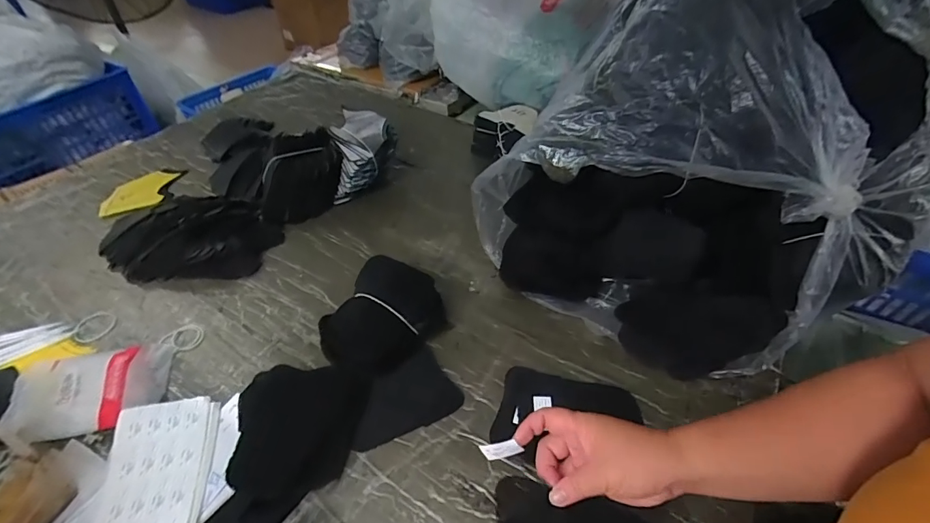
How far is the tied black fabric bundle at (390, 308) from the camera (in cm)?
57.9
